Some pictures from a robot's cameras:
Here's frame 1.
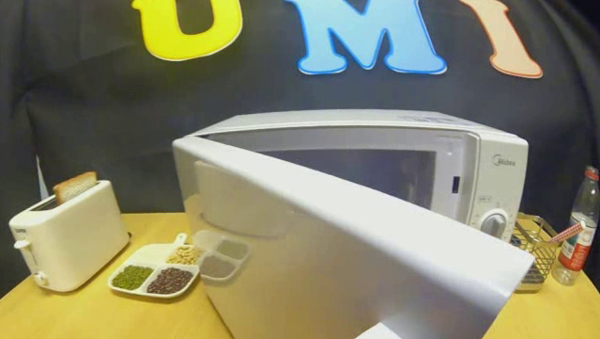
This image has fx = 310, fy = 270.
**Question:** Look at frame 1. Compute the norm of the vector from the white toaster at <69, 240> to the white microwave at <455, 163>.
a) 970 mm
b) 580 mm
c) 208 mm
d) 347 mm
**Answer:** b

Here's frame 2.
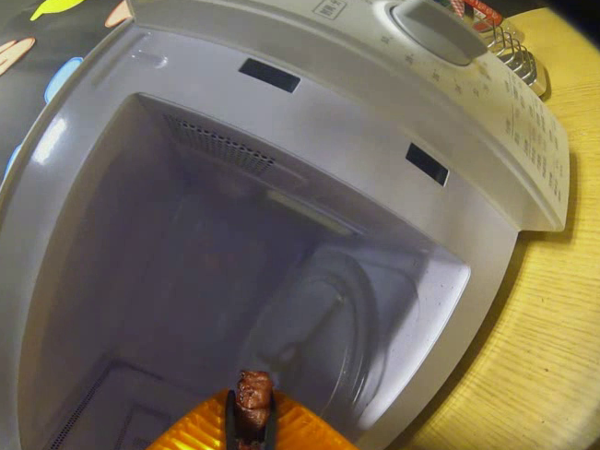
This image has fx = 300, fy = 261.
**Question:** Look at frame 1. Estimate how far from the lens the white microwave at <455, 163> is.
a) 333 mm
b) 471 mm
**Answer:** a

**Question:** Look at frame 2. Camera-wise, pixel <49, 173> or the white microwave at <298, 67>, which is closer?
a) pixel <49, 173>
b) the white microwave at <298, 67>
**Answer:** a

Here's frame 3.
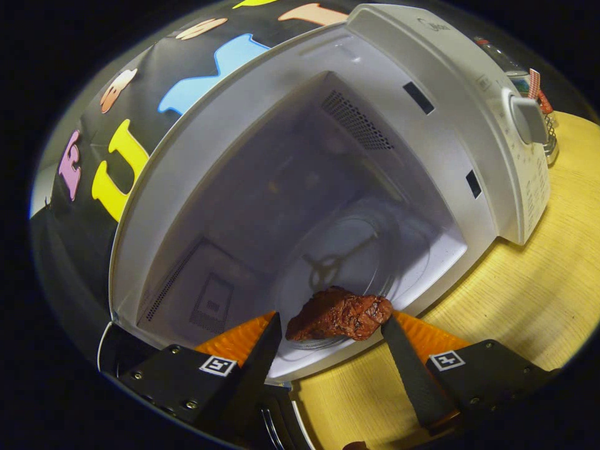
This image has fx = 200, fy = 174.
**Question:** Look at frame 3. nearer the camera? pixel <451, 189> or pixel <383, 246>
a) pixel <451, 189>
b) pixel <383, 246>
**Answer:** a

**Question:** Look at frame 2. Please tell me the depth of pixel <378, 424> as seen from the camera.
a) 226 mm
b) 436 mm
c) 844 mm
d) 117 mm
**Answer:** d

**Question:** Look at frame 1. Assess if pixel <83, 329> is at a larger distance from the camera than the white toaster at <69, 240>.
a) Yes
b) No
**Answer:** b

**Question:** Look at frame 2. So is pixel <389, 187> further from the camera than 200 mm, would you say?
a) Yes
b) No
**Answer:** b

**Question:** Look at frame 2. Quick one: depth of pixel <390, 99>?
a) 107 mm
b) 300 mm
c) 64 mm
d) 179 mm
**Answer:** a

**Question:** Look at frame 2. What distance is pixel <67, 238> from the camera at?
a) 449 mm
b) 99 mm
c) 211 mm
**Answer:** b

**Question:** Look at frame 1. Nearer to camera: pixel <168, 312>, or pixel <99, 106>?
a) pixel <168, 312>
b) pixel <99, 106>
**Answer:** a

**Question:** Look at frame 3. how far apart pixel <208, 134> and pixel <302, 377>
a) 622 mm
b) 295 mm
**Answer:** b

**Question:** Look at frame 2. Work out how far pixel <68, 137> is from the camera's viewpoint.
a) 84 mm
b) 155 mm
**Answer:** a

